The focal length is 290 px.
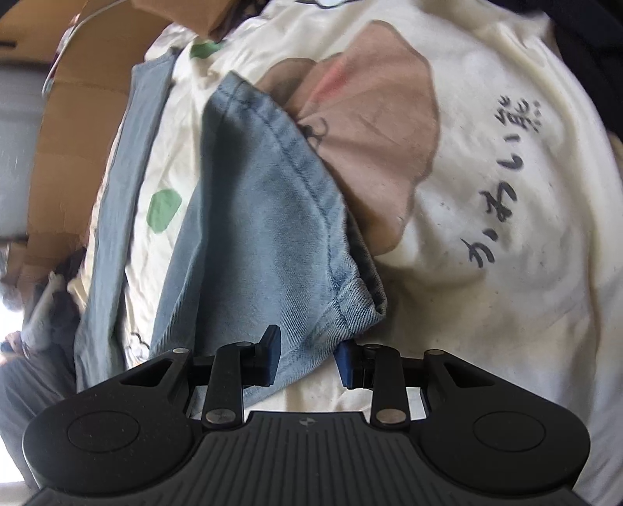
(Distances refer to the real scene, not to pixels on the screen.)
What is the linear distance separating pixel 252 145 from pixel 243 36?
0.164 m

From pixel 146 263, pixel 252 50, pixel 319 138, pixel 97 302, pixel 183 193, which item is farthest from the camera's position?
pixel 97 302

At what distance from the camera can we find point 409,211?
139 millimetres

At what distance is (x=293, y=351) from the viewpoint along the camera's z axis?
15.2 cm

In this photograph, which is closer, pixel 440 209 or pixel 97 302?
pixel 440 209

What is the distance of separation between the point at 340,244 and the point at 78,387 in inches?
34.40

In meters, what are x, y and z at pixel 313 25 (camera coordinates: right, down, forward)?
(0.005, -0.187, 0.177)

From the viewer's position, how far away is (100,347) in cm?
46.6

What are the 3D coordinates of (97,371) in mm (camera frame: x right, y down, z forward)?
(-465, 253, 472)

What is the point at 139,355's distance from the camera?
1.154 ft

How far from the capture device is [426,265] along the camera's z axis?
13.5 cm

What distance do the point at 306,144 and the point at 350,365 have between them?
0.413ft

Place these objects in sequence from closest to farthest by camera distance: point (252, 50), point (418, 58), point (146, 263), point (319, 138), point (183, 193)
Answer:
point (418, 58), point (319, 138), point (252, 50), point (183, 193), point (146, 263)

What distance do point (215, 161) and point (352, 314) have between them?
5.37 inches

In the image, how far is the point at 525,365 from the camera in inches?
4.09

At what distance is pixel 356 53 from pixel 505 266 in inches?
5.68

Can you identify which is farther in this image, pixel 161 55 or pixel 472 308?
pixel 161 55

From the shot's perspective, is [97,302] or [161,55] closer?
[161,55]

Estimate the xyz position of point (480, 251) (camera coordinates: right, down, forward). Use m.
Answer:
(0.081, -0.003, 0.119)

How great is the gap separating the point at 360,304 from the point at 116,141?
0.631 m

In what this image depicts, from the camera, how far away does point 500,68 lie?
0.098 metres

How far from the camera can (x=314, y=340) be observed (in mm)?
141

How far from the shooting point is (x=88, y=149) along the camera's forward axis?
1.740ft
